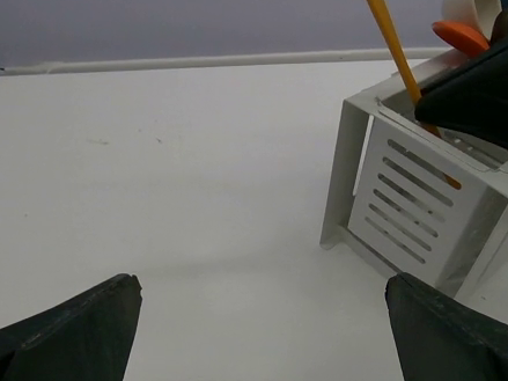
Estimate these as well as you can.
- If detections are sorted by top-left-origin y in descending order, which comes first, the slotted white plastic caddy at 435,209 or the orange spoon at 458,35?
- the slotted white plastic caddy
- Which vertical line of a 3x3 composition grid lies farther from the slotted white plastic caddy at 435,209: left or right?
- left
